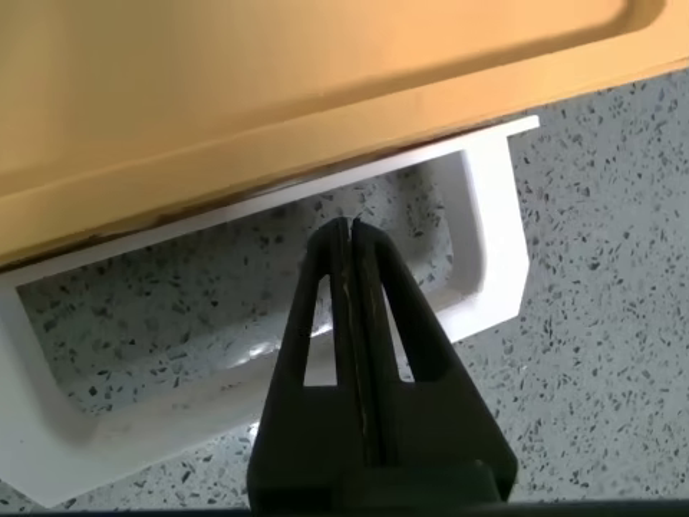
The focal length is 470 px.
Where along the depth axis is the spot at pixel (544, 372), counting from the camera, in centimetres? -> I'd say 19.9 cm.
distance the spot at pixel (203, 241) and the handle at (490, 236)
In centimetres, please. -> The distance is about 8.7 cm.
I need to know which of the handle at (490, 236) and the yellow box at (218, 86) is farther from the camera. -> That's the handle.
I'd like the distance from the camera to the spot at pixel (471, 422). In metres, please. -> Estimated at 0.077 m.
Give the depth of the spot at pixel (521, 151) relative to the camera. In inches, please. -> I'd estimate 7.2 in.
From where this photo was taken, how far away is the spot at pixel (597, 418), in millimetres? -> Somewhere near 212 mm.
